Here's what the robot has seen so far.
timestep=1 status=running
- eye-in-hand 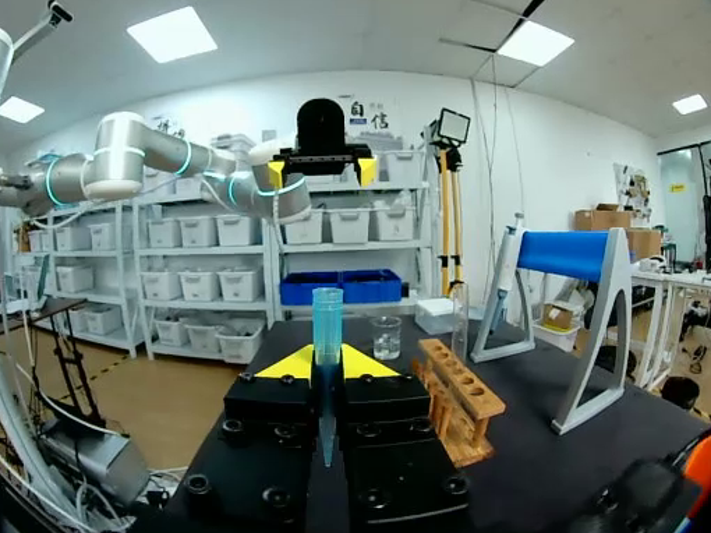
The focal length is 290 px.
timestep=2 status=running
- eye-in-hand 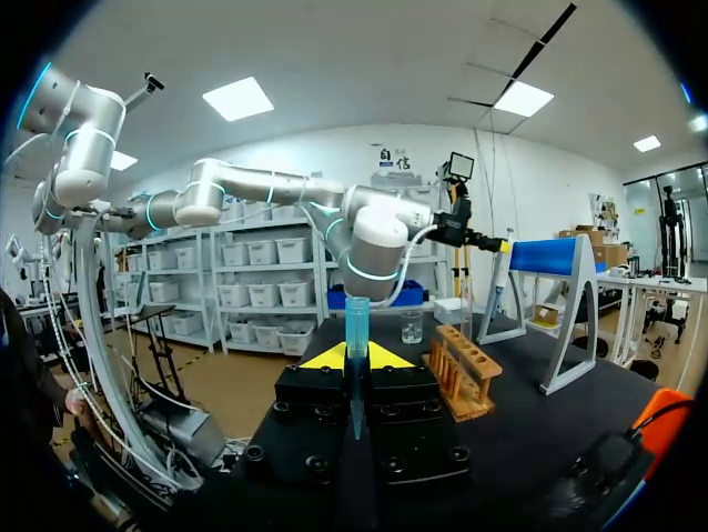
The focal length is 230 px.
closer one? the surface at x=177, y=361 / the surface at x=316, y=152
the surface at x=177, y=361
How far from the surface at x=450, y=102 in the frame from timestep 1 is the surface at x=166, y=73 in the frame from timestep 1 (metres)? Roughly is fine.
around 2.8 m
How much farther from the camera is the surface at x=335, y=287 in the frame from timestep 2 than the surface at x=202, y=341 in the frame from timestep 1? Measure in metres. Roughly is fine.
0.4 m
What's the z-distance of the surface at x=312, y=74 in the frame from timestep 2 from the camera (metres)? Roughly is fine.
around 1.6 m
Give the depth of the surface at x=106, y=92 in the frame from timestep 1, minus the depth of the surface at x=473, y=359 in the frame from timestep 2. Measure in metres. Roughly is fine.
1.5 m
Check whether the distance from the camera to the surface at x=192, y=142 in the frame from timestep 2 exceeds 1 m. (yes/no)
yes
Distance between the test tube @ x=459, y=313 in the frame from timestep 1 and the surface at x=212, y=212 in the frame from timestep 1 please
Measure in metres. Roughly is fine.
around 2.5 m
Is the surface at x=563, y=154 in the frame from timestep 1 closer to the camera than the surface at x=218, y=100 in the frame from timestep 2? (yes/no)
no
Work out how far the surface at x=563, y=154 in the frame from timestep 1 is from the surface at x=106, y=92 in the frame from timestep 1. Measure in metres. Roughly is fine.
around 5.3 m
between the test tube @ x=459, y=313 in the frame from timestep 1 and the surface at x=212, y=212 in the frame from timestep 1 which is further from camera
the surface at x=212, y=212 in the frame from timestep 1
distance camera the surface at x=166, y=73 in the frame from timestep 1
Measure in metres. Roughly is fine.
around 1.9 m
